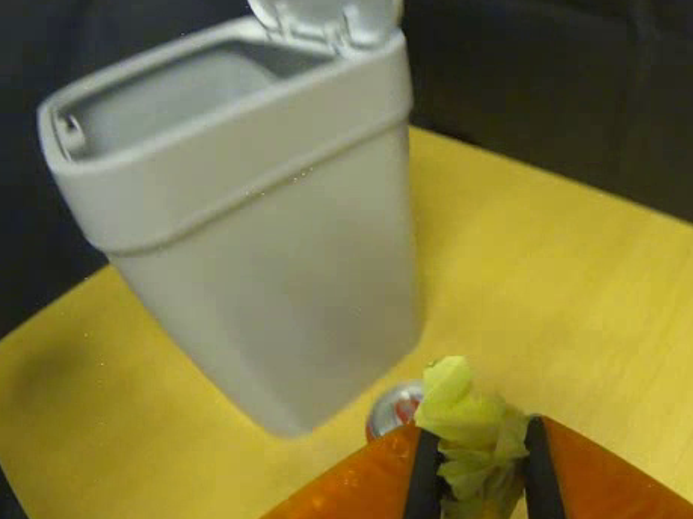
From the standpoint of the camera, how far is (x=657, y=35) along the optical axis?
332mm

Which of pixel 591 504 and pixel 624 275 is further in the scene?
pixel 624 275

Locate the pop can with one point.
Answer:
[394,412]

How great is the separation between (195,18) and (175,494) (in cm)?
73.0

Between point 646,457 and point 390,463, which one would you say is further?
point 646,457

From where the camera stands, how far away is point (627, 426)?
0.326 meters

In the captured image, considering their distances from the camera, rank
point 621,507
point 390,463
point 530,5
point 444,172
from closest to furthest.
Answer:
point 621,507, point 390,463, point 530,5, point 444,172

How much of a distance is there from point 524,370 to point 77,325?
57.1 cm

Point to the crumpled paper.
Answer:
(473, 433)

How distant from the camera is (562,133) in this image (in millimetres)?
516

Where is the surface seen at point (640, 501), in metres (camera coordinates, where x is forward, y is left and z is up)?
(0.079, -0.060, -0.063)

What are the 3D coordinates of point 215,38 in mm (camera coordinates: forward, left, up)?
(352, 119, 200)

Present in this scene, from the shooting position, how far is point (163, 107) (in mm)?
359

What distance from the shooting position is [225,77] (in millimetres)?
377

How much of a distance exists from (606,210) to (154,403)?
0.578 meters

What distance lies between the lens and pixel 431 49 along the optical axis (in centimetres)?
55.0

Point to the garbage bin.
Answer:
(261, 237)

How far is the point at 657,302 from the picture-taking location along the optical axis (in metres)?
0.408

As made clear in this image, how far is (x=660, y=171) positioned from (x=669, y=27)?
19.8 cm

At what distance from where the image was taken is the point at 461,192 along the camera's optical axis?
60.9cm
